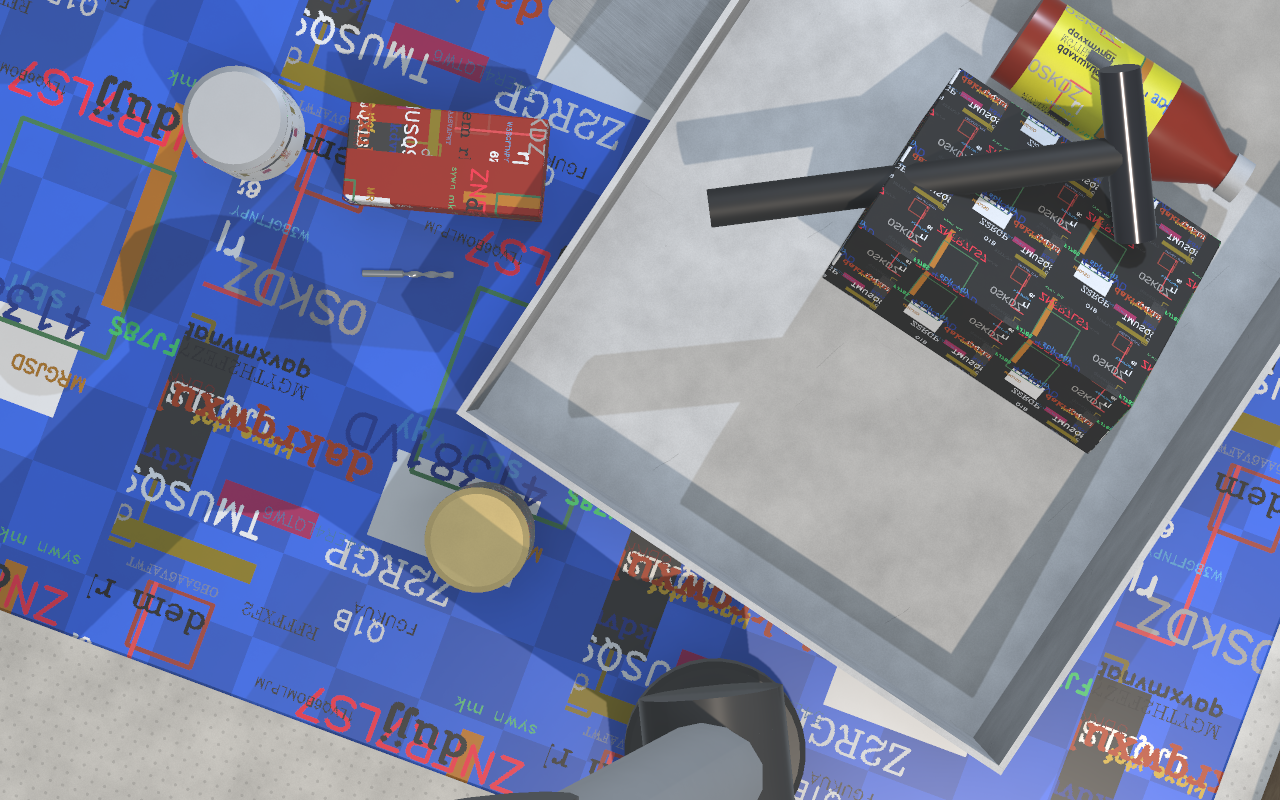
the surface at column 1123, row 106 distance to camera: 7 ft
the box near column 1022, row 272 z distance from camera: 7 ft
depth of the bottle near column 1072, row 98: 7 ft
